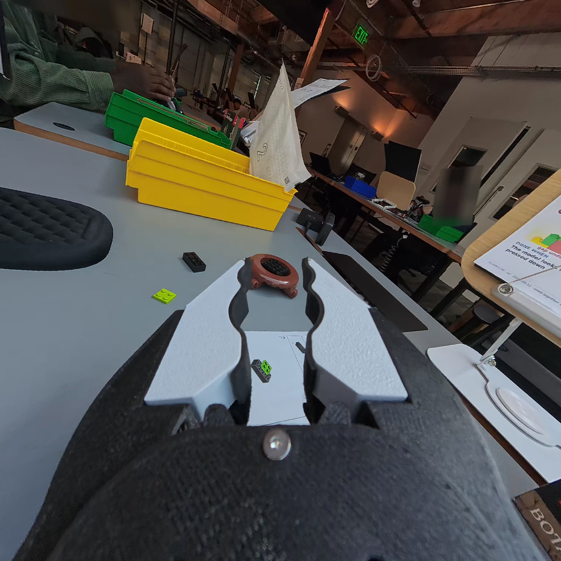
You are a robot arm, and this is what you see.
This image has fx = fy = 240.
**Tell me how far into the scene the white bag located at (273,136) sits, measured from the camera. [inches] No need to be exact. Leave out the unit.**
19

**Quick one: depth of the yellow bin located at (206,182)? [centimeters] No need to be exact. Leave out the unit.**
41

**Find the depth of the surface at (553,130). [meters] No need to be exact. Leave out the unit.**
3.14

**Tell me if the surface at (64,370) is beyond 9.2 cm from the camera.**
yes

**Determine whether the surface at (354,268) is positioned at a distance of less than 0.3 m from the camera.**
no

